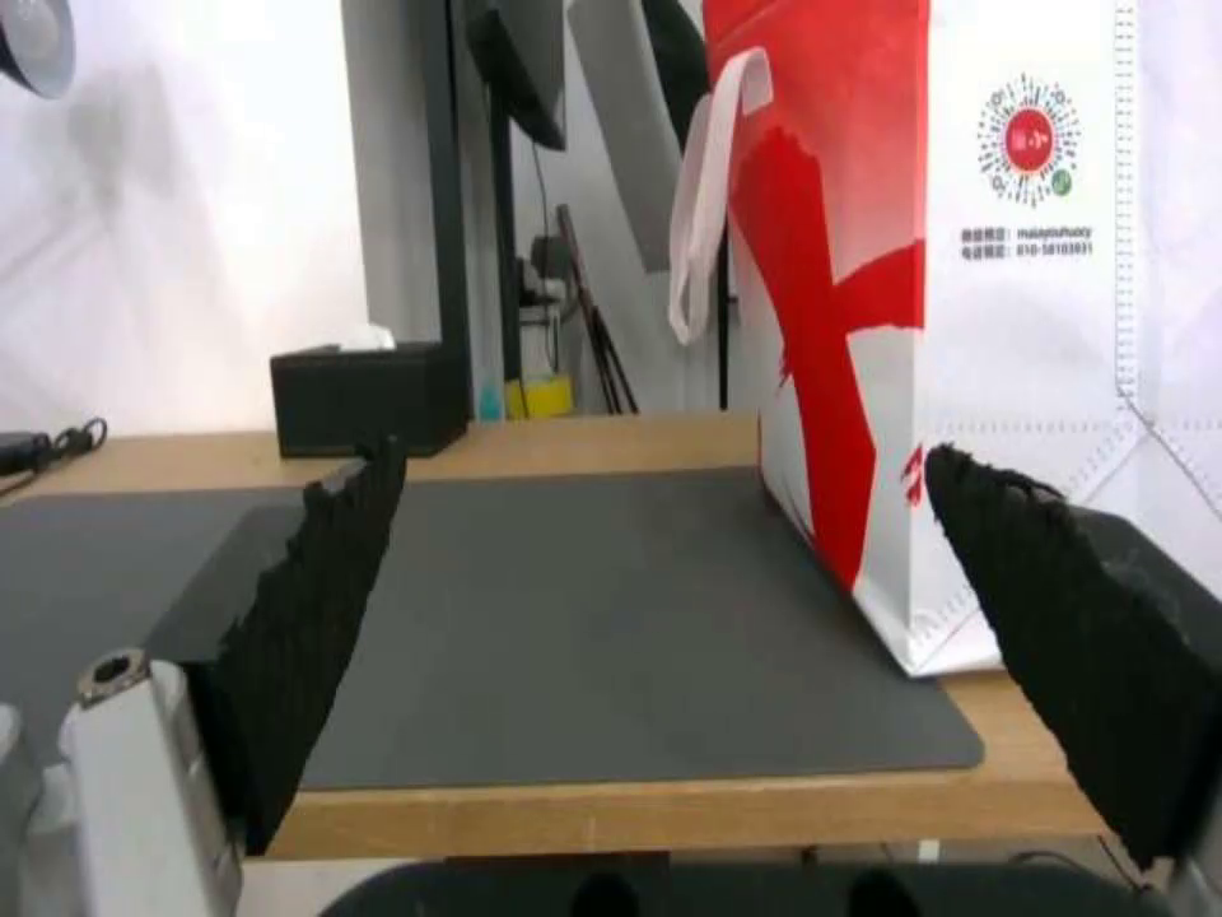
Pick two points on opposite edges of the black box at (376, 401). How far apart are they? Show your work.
Real span: about 22.4 cm
Edges: (275, 406), (468, 397)
Span in the image = sqrt((468 - 275)^2 + (406 - 397)^2) = 193 px
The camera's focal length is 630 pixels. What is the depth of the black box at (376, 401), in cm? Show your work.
Depth = focal length * real span / span in the image = 630 * 22.4 / 193 = 73.1 cm
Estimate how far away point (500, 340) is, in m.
1.224
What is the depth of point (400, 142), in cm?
97.1
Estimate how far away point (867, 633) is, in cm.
34.7
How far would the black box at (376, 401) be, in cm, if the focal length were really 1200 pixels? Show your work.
Depth = focal length * real span / span in the image = 1200 * 22.4 / 193 = 139.3 cm
